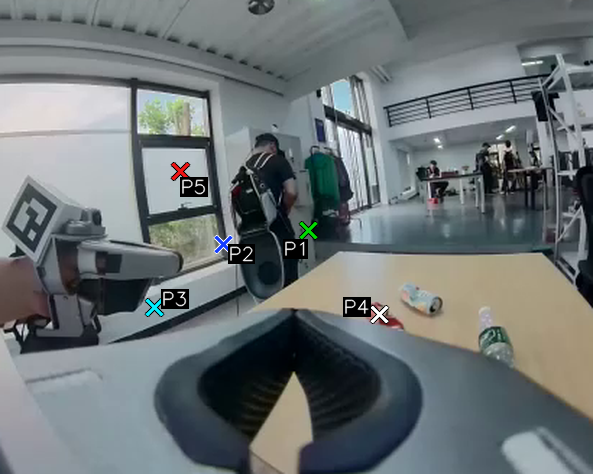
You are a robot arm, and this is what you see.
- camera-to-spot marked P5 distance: 209 cm
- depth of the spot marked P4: 53 cm
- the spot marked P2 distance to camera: 265 cm
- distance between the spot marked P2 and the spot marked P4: 240 cm
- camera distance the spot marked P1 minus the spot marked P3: 97 cm
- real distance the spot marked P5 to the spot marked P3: 140 cm
